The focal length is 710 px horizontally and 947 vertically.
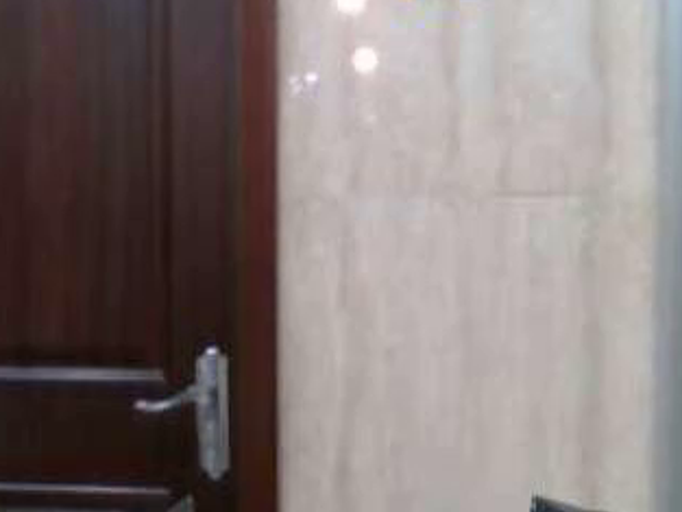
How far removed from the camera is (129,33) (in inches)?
43.19

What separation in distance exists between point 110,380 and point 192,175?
27.4cm

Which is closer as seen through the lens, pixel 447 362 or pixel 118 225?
pixel 447 362

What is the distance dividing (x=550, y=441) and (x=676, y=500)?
16.6cm

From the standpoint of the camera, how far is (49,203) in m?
1.105

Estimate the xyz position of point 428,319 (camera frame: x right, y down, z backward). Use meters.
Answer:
(0.121, 0.065, -0.978)

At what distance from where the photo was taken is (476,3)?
98.0 cm

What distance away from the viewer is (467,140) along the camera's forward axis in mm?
978

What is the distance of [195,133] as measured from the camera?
3.575ft

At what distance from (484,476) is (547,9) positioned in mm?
486

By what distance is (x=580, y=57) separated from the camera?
97.4 centimetres

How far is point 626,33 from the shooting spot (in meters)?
0.972

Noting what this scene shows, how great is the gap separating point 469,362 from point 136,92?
1.938 feet

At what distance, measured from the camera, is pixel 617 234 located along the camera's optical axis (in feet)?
3.184

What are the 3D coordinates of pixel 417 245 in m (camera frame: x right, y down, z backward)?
(0.106, -0.012, -0.979)

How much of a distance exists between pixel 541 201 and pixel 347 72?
29.7 cm

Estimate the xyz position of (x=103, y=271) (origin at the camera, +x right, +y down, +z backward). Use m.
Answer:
(-0.371, 0.017, -1.101)

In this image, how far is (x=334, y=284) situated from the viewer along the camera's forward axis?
3.224 ft

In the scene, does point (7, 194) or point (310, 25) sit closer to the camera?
point (310, 25)

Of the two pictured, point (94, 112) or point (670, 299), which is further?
point (94, 112)

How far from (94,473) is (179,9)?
55.9cm
